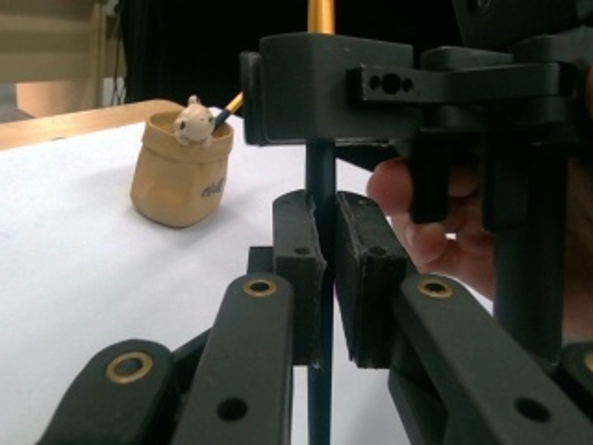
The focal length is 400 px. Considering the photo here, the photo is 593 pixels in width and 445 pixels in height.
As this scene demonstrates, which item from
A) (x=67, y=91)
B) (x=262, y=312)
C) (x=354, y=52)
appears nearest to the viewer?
(x=262, y=312)

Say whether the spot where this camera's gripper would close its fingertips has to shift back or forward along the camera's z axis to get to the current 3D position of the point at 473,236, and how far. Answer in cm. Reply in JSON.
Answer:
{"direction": "forward", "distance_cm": 4.9}

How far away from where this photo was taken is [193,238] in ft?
1.08

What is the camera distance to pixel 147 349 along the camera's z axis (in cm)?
6.1

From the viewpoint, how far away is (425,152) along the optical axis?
5.56 inches

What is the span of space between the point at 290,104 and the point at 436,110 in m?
0.04

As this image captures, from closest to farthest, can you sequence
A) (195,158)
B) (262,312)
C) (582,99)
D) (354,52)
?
1. (262,312)
2. (354,52)
3. (582,99)
4. (195,158)

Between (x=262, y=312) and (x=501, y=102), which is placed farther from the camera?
(x=501, y=102)

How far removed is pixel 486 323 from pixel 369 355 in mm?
26

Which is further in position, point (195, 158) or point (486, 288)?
point (195, 158)

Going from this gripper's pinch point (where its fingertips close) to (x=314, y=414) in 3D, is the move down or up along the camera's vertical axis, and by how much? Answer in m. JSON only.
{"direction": "down", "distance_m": 0.040}

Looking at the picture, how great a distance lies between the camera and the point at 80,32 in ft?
5.28

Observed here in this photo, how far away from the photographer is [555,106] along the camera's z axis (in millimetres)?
102

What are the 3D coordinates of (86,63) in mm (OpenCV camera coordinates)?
(-909, -685, 1696)

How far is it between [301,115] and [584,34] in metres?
0.08

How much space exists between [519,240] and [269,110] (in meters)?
0.10

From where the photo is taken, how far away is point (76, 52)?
5.366 feet

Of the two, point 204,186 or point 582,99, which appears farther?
point 204,186

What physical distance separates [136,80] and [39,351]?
4.735ft

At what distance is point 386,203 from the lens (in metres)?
0.14

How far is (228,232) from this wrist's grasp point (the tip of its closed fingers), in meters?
0.25

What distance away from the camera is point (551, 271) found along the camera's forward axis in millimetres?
147

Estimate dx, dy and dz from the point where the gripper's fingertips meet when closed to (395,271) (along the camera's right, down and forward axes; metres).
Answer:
(0.014, 0.002, -0.036)

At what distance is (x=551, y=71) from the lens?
0.10 meters

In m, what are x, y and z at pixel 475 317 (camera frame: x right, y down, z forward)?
(0.029, 0.015, 0.065)

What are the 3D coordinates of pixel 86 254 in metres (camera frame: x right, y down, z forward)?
(-0.149, 0.023, 0.279)
